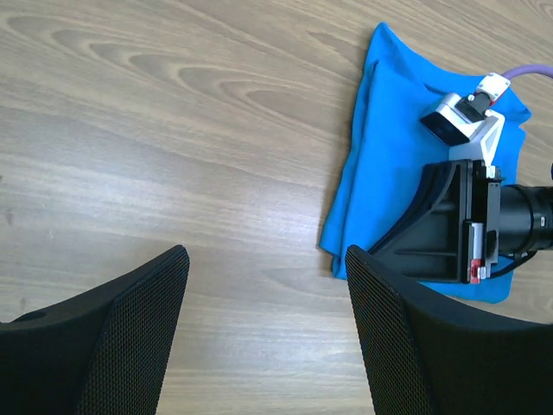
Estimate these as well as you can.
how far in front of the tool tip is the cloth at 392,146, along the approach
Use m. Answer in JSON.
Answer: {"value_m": 0.164}
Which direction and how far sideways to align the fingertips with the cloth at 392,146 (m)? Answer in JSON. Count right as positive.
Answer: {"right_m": 0.112}
